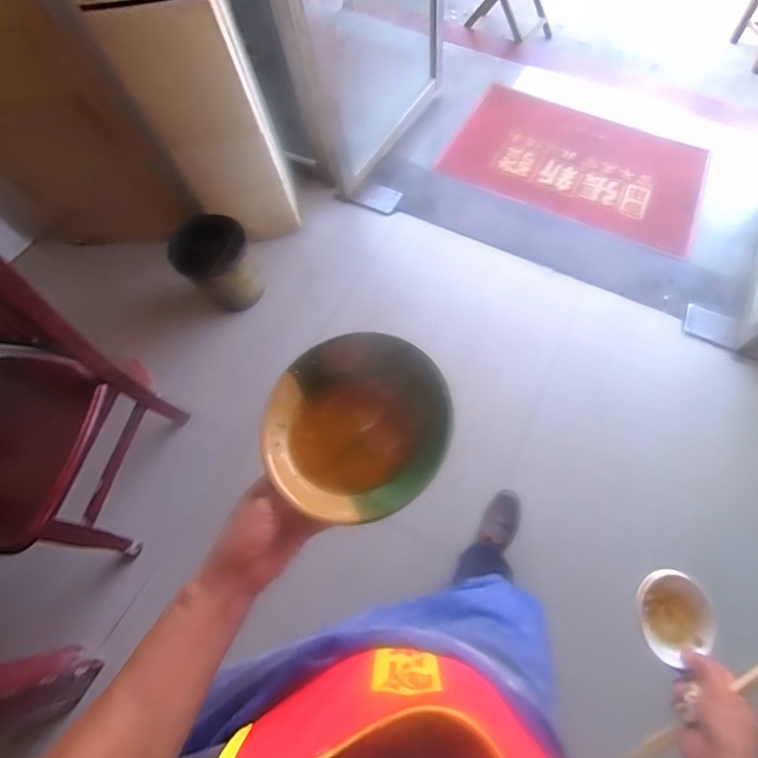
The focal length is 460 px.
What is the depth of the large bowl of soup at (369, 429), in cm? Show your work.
Edges: (356, 332), (356, 525)
Real size ≈ 21.5 cm
Size in pixels = 525 − 332 = 193 px
Depth = focal length × real size / size in pixels = 460 × 21.5 / 193 = 51.2 cm
